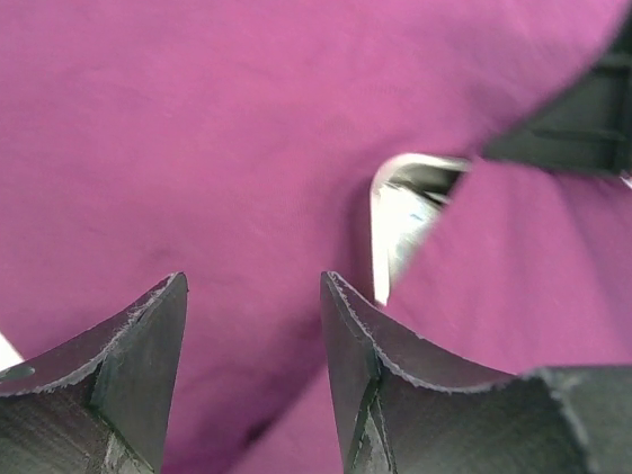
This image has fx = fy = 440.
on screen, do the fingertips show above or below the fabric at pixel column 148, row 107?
Below.
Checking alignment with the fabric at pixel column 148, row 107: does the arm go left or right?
Left.
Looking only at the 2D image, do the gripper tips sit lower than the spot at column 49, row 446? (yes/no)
No.
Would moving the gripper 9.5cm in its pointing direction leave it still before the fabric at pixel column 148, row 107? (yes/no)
Yes.
